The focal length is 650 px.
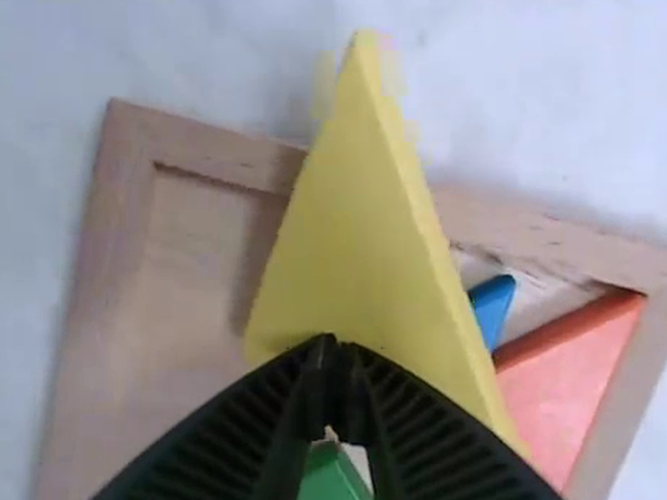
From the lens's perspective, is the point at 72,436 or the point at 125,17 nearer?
the point at 125,17

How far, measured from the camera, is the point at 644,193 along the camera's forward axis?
0.405 feet

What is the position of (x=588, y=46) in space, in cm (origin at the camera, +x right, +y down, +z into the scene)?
(4.7, -3.7, 11.7)

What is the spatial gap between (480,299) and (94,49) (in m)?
0.084

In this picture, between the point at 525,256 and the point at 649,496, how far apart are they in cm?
6.6

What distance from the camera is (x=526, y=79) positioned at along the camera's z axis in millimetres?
118

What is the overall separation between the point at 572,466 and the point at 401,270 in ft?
0.193

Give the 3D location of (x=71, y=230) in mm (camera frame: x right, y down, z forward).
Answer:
(-50, -4, 129)

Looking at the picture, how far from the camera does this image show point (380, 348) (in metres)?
0.124

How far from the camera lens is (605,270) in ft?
0.400

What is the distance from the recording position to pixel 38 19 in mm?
118

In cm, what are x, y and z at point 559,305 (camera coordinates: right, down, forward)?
(4.6, 1.1, 12.8)

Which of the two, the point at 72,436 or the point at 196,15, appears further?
the point at 72,436

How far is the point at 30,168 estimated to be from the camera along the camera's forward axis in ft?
0.411

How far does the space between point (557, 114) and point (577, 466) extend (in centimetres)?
7.3

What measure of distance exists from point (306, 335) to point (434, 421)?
0.118 feet

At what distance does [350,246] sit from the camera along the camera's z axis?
0.387 feet

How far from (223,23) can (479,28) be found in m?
0.046

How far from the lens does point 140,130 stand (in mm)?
117

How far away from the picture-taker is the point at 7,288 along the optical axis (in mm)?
132
